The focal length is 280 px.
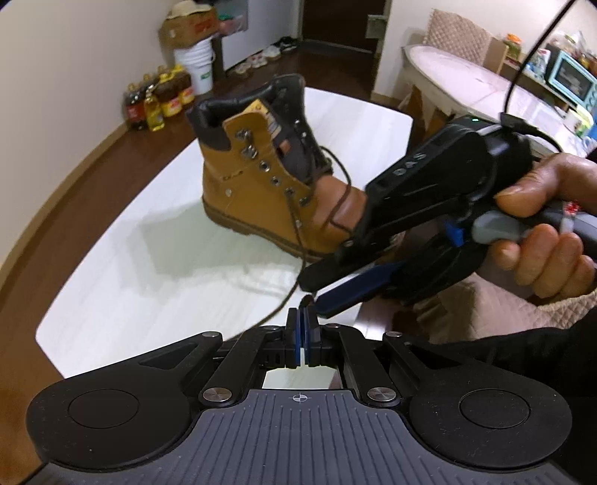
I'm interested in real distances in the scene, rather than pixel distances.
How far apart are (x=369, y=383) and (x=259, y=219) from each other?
0.291m

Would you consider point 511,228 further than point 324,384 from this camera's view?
No

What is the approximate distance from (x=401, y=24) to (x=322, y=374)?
7.227 ft

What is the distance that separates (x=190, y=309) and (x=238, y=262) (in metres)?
0.085

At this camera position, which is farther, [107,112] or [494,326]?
[107,112]

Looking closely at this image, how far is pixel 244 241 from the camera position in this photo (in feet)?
1.206

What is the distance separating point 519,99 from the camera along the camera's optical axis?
0.697 m

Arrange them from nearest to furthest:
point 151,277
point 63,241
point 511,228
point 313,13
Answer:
1. point 511,228
2. point 151,277
3. point 63,241
4. point 313,13

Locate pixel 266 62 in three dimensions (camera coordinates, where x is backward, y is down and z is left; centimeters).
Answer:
(-240.4, -187.8, 34.4)

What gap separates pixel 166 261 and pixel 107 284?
0.316 ft

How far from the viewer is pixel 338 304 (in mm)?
185

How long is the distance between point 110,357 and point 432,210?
1.182 feet

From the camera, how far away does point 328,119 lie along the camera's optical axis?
55.4 cm

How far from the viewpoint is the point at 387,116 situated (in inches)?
23.04

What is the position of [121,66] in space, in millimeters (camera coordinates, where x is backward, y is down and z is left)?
(-1356, -1261, 1254)

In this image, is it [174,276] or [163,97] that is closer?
[174,276]

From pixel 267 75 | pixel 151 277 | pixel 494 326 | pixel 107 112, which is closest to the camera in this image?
pixel 151 277

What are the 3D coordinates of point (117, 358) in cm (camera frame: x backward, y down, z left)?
(-26.3, 13.4, 21.7)

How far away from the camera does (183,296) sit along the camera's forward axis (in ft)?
1.042

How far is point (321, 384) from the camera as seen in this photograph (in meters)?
0.267

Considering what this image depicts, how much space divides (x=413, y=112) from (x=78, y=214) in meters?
1.905

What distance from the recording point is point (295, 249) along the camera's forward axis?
35.0 cm

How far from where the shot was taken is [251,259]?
352mm
